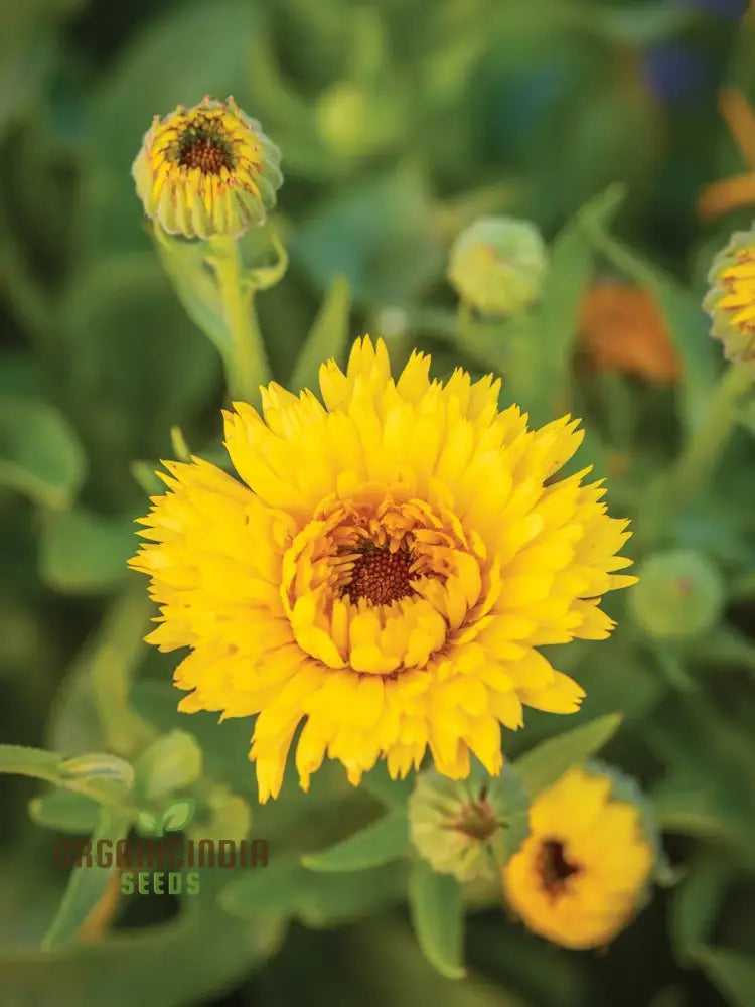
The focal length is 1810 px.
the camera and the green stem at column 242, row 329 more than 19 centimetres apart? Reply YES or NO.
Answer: YES
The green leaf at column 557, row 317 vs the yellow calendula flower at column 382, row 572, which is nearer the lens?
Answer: yellow calendula flower
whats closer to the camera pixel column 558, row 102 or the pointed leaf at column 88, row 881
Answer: pointed leaf at column 88, row 881
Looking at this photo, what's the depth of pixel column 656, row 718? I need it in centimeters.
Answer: 30.7
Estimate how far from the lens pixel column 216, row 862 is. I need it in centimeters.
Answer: 28.3
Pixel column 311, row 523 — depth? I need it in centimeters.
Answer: 22.6
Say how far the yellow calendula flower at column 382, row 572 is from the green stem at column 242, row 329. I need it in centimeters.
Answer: 3.9
